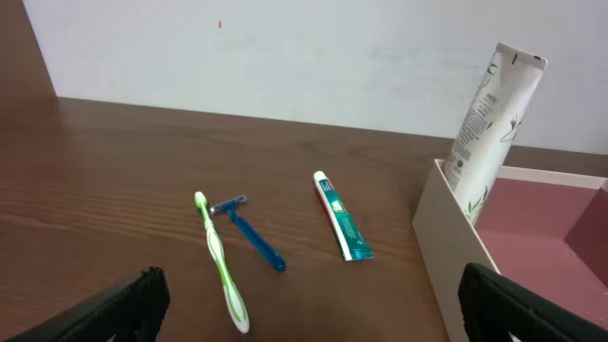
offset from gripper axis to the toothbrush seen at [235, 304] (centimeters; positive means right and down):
(-5.8, 13.8)
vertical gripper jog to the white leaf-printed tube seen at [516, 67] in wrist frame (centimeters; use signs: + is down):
-4.0
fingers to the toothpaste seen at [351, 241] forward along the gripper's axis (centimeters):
19.1
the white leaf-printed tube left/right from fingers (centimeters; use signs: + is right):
16.6
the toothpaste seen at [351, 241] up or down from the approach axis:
down
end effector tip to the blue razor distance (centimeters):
28.9
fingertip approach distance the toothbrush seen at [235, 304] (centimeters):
10.9
